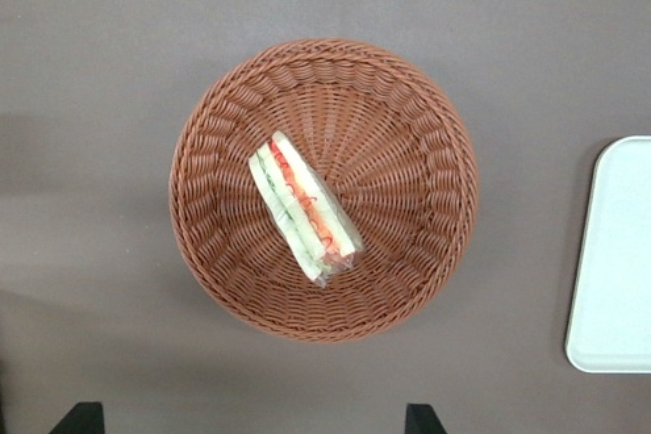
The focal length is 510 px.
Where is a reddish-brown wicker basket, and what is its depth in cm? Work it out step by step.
Pixel: (412, 122)
Edges: (168, 190), (476, 190)
Span in the image = 476 - 168 = 308 px
Real span ≈ 29.2 cm
Depth = focal length · real span / span in the image = 510 · 29.2 / 308 = 48.4 cm
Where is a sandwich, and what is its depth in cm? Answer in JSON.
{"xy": [305, 211], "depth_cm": 45.1}
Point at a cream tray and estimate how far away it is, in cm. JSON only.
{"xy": [649, 254], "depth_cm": 54.9}
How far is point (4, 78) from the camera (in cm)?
51.7
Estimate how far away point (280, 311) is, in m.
0.54
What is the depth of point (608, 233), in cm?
54.3
